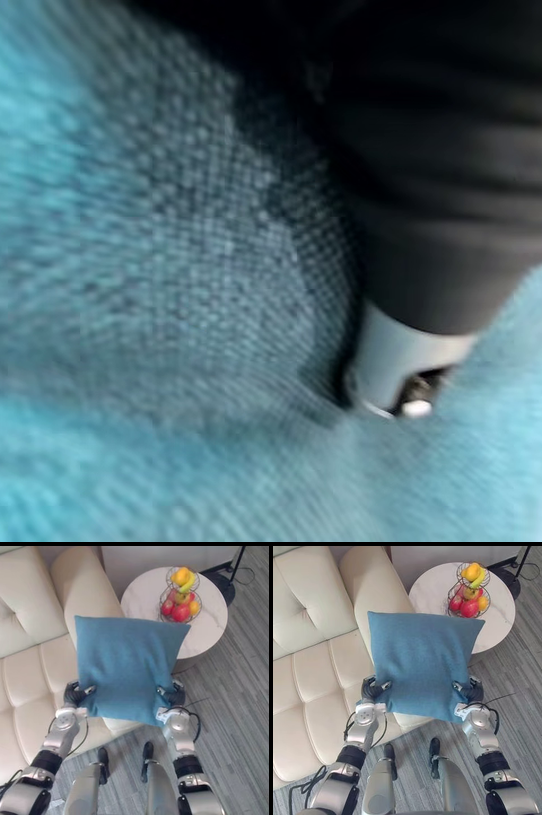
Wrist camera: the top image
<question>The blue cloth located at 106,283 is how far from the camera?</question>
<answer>Estimated at 0.059 m.</answer>
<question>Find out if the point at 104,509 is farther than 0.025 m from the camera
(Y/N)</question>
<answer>Y.</answer>
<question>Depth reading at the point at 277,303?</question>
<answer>Somewhere near 0.071 m.</answer>
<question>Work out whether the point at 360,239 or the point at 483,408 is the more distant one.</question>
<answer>The more distant is the point at 483,408.</answer>
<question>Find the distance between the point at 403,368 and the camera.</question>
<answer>Roughly 0.069 m.</answer>
